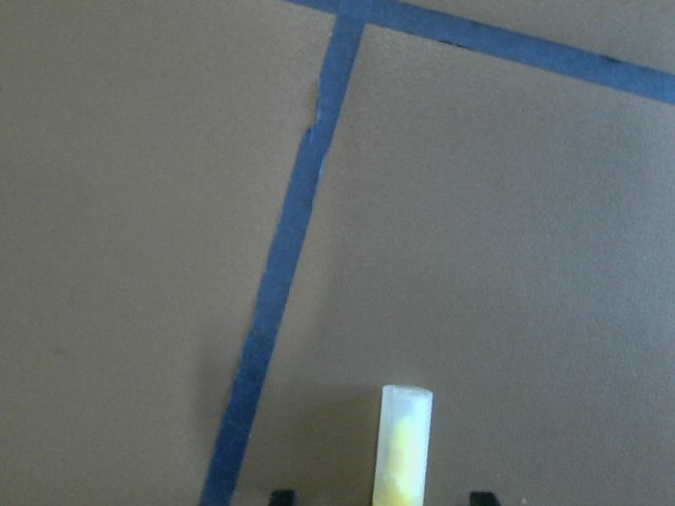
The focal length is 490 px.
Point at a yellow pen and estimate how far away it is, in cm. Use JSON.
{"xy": [406, 449], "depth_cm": 15.4}
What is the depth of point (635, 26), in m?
0.17
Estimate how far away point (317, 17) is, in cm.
16.8
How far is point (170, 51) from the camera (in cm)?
16.7
